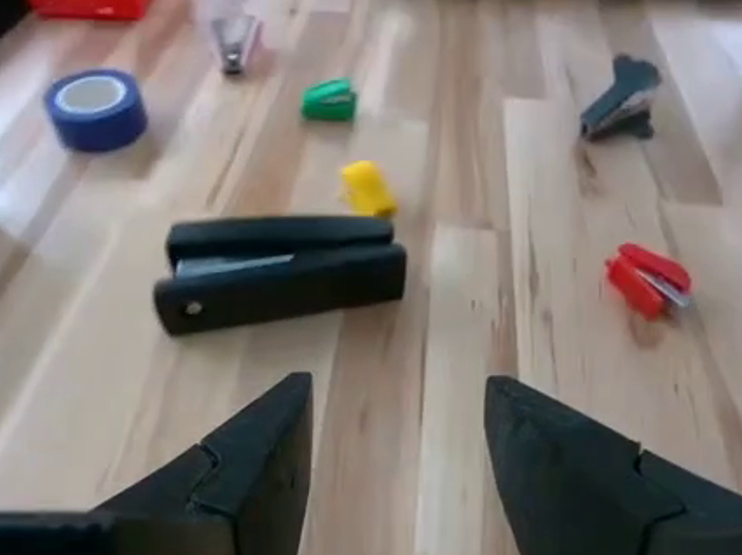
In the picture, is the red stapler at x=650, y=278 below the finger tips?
no

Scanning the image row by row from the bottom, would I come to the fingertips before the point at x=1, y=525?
no

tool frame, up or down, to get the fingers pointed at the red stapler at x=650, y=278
down

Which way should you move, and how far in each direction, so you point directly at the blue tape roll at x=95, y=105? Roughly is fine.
left 18 centimeters, up 6 centimeters

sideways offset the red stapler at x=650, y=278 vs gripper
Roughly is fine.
right 14 centimeters

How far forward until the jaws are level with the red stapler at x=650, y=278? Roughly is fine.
approximately 18 centimeters

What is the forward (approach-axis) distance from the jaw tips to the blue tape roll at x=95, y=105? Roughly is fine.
approximately 29 centimeters

